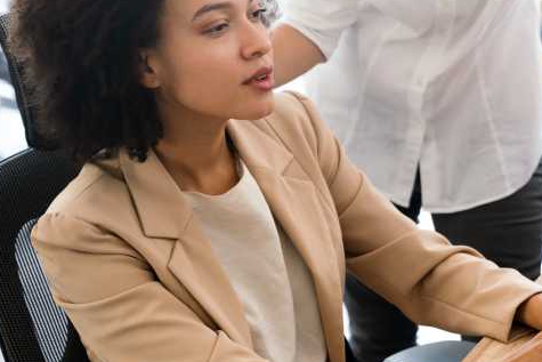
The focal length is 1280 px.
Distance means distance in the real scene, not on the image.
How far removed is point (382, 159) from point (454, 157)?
0.12 meters

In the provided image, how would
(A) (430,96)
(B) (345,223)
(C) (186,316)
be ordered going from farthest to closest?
(A) (430,96) → (B) (345,223) → (C) (186,316)

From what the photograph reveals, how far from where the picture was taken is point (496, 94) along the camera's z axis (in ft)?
6.51

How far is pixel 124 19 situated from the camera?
139 centimetres

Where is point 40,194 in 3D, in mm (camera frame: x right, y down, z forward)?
(-266, 15, 1527)

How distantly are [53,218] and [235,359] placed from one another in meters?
0.24

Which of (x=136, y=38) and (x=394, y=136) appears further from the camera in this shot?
(x=394, y=136)

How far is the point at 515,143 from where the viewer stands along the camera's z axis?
2006 mm

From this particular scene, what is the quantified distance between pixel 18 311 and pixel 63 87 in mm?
259

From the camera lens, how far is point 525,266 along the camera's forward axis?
2023 millimetres

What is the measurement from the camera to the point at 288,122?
1594mm

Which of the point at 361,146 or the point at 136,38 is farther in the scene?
the point at 361,146

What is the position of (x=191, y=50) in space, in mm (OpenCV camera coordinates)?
(-88, -144, 1425)

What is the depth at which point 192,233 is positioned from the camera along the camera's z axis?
4.64 ft

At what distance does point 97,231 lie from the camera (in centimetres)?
137

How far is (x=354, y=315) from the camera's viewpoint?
202 centimetres

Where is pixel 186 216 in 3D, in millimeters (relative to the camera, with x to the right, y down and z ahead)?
(-91, 38, 1416)

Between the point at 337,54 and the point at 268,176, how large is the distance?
22.0 inches

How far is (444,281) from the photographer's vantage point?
5.07 feet

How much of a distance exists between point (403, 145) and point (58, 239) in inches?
30.4

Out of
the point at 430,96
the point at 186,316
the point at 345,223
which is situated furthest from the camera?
the point at 430,96

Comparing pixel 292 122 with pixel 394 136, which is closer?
pixel 292 122

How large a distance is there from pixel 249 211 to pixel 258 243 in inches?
1.6
